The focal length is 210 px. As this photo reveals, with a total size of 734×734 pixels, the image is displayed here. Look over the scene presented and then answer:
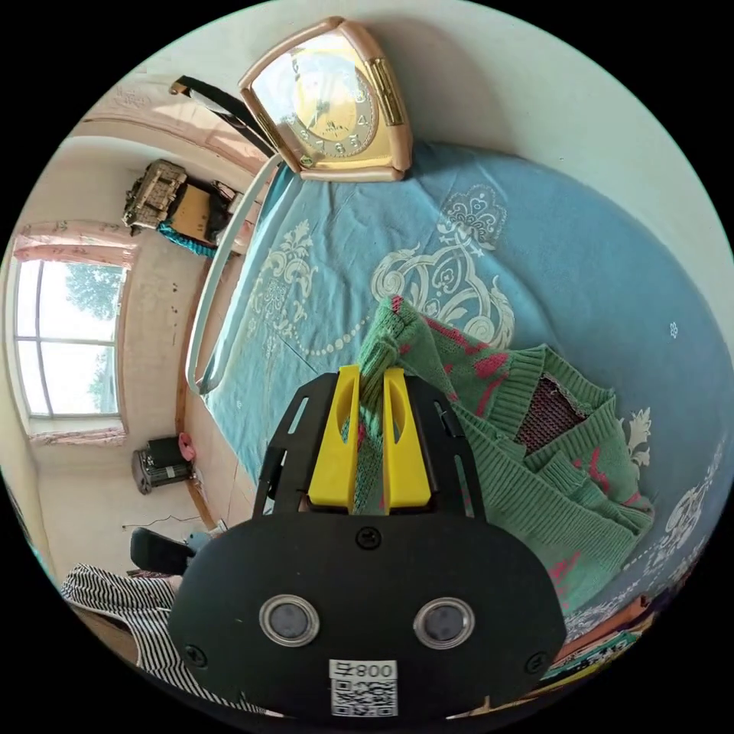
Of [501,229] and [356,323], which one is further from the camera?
[356,323]

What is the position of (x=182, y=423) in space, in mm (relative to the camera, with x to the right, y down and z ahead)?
(-2985, 807, 2556)

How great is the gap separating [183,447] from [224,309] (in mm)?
2265

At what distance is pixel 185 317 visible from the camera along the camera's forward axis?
197.1 cm

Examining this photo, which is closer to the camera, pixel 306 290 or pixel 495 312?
pixel 495 312

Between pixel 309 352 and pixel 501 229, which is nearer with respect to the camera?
pixel 501 229

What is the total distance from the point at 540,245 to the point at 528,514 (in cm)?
33.7

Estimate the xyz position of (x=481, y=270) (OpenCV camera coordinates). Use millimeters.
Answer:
(148, -135, 243)

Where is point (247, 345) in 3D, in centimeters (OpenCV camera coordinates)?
(-32.3, -6.9, 50.6)

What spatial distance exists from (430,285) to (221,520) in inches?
137.28

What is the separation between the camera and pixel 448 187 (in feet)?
0.815

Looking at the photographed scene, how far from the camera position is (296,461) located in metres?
0.068

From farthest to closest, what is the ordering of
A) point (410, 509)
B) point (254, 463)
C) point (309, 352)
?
1. point (254, 463)
2. point (309, 352)
3. point (410, 509)

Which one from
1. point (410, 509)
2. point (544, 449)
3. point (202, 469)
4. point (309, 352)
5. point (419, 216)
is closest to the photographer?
point (410, 509)

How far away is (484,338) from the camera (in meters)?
0.248

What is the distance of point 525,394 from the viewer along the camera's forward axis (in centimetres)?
21.0

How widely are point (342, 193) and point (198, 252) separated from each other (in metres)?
1.819

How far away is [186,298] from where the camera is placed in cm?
184.7

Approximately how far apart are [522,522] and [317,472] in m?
0.272

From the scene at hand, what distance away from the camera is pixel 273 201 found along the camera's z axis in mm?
457

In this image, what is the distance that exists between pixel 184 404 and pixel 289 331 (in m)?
3.415

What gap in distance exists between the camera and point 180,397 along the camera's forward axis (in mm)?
2431

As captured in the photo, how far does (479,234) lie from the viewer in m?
0.234
